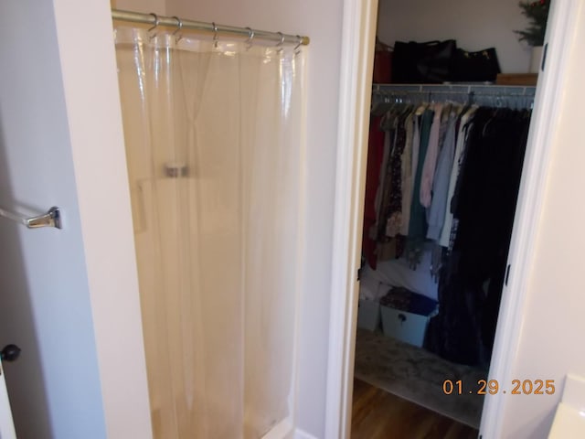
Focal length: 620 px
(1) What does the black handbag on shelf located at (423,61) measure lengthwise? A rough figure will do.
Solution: about 0.4 metres
